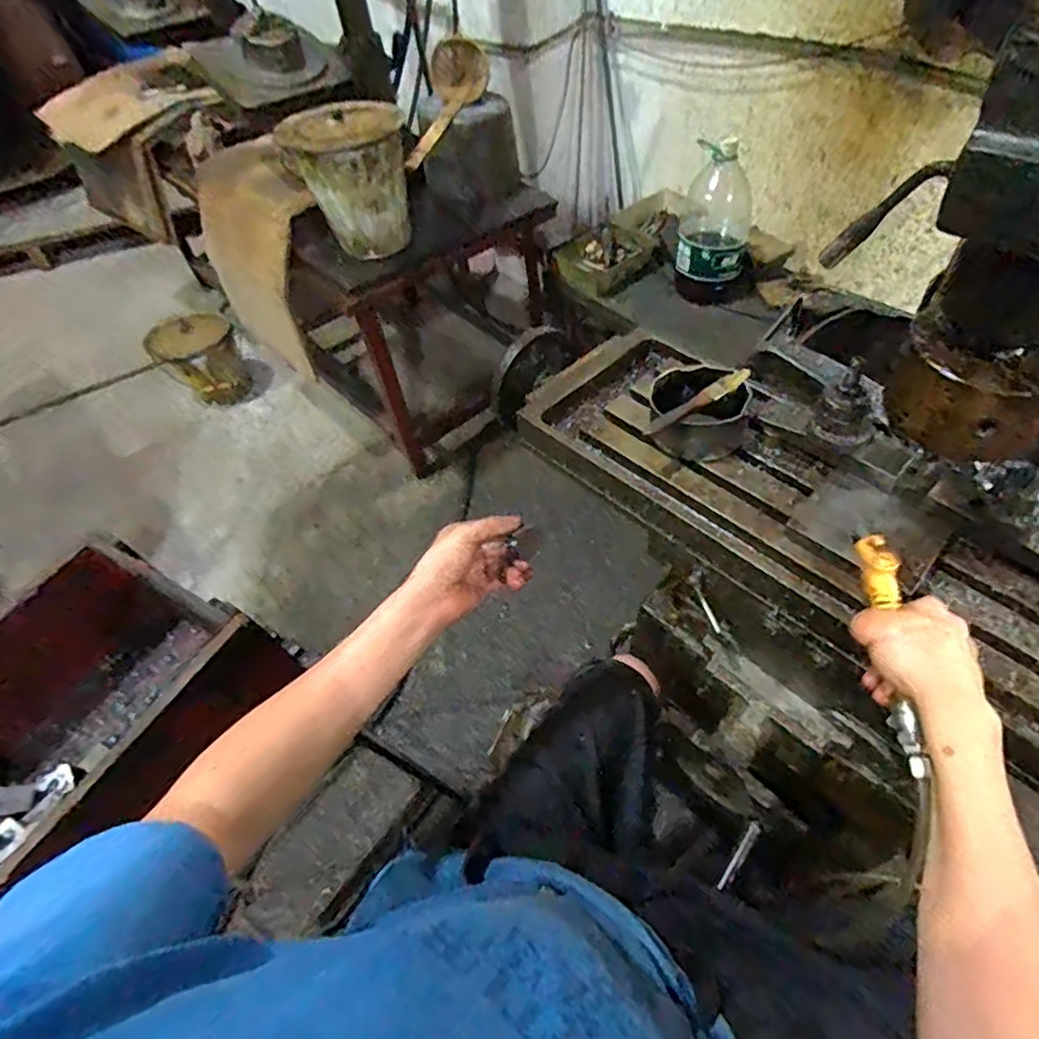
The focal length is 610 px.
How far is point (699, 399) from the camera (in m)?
0.659
